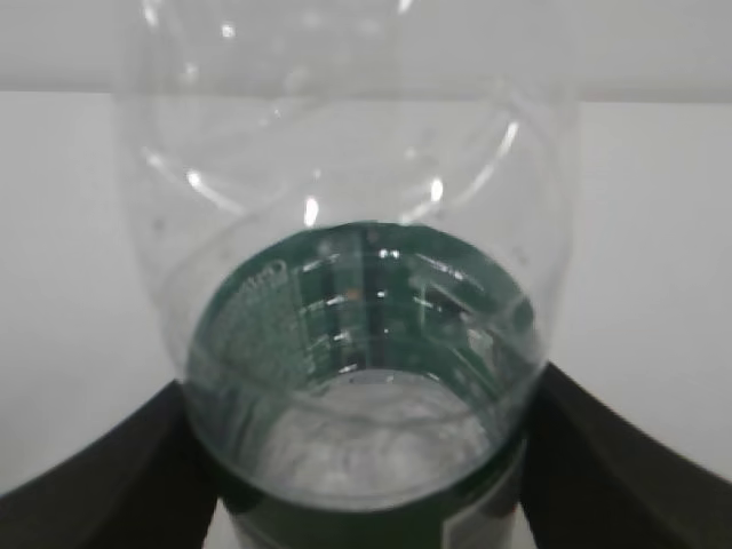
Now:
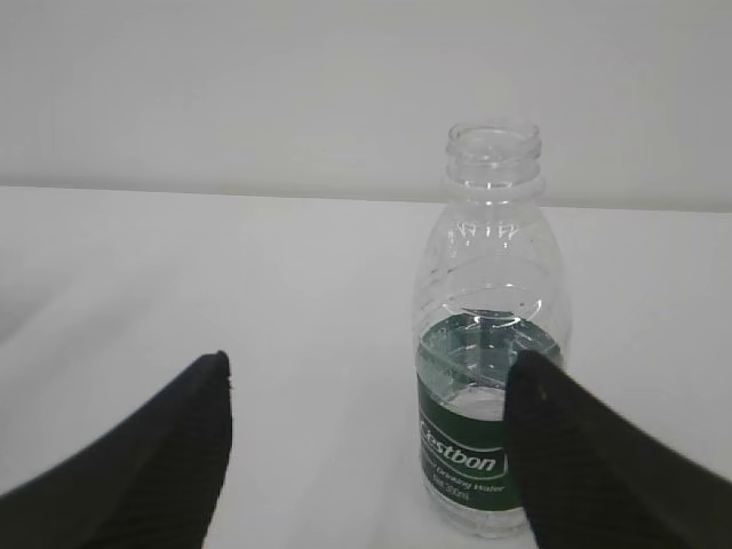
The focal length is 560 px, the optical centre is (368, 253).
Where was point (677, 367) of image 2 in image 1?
[696, 320]
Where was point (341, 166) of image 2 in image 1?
[207, 43]
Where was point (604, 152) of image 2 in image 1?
[570, 19]
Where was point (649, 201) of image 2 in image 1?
[624, 93]
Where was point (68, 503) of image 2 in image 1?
on the gripper
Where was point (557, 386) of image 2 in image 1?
on the gripper
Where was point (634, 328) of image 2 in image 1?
[622, 261]
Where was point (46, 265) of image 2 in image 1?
out of view
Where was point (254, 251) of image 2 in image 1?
[66, 160]
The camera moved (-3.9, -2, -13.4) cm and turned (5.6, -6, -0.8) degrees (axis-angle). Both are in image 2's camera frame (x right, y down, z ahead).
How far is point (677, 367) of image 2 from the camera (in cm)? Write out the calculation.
In image 1: (696, 320)
Lens distortion: small
With the camera's turn undone = (696, 320) rotated by (-5.6, 6, 0.8) degrees = (786, 389)
Shift in x = 786 − 677 = 109 px
Pixels from centre = 786 − 368 = 418 px
Depth = (focal length × move right − pixels from centre × move ahead) / shift = (560 × (-3.9) − 418 × (-13.4)) / 109 = (-2184 − (-5601.2)) / 109 = 3417.2 / 109 = 31.4 cm
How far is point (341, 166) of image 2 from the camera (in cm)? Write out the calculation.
In image 1: (207, 43)
Lens distortion: small
With the camera's turn undone = (207, 43) rotated by (-5.6, 6, 0.8) degrees = (275, 106)
Shift in x = 275 − 341 = -66 px
Pixels from centre = 275 − 368 = -93 px
Depth = (focal length × move right − pixels from centre × move ahead) / shift = (560 × (-3.9) − (-93) × (-13.4)) / (-66) = (-2184 − 1246.2) / (-66) = -3430.2 / (-66) = 52.0 cm
